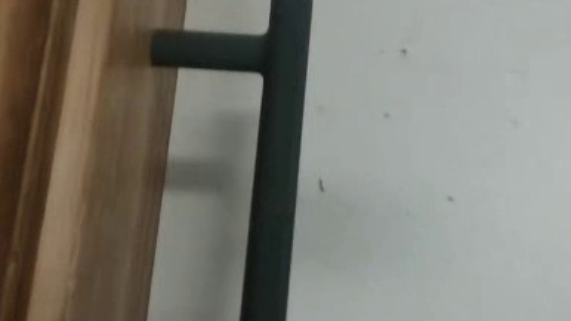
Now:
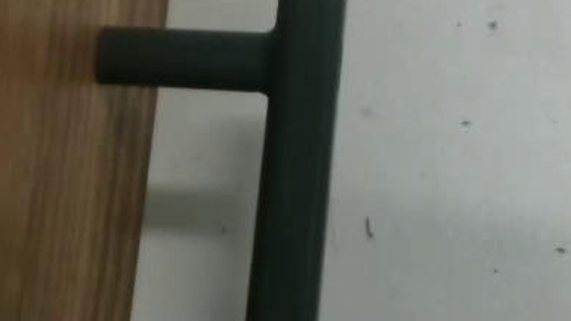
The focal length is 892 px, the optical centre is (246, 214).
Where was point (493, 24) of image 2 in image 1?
[404, 50]
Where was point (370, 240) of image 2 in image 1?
[323, 194]
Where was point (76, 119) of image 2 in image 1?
[140, 85]
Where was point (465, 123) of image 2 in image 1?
[386, 116]
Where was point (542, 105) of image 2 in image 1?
[439, 106]
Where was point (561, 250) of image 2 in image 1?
[453, 201]
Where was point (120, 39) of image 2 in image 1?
[167, 38]
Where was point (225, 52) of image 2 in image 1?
[237, 46]
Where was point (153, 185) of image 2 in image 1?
[169, 158]
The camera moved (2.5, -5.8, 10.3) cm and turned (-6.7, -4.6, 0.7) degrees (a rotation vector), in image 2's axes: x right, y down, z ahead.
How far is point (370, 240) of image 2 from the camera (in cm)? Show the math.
Same point in image 1: (323, 194)
Lens distortion: small
With the camera's turn undone = (323, 194) rotated by (6.7, 4.6, -0.7) degrees = (396, 87)
Shift in y = 87 - 240 = -153 px
Pixels from centre = 87 - 214 = -127 px
Depth = (focal length * move down - pixels from centre * move ahead) / shift = (892 * (-5.8) - (-127) * 10.3) / (-153) = (-5173.6 - (-1308.1)) / (-153) = -3865.5 / (-153) = 25.3 cm
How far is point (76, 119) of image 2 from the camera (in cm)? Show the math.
Same point in image 1: (140, 85)
Lens distortion: small
With the camera's turn undone = (140, 85) rotated by (6.7, 4.6, -0.7) degrees = (208, -22)
Shift in y = -22 - 119 = -141 px
Pixels from centre = -22 - 214 = -236 px
Depth = (focal length * move down - pixels from centre * move ahead) / shift = (892 * (-5.8) - (-236) * 10.3) / (-141) = (-5173.6 - (-2430.8)) / (-141) = -2742.8 / (-141) = 19.5 cm
